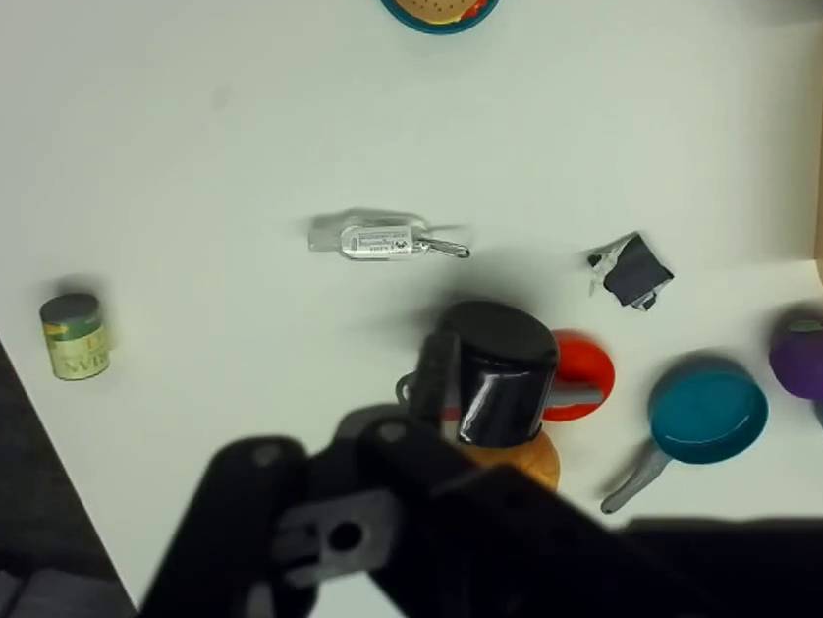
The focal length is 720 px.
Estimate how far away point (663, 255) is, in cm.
65.2
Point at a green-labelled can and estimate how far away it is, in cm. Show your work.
Position in the image: (78, 341)
Endpoints: (65, 294), (86, 378)
Apparent size = sqrt((86 - 65)**2 + (378 - 294)**2) = 87 px
True size ~ 7.3 cm
Distance from the camera = focal length * true size / apparent size = 720 * 7.3 / 87 = 60.4 cm
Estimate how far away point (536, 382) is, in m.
0.599
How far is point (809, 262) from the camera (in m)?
0.666
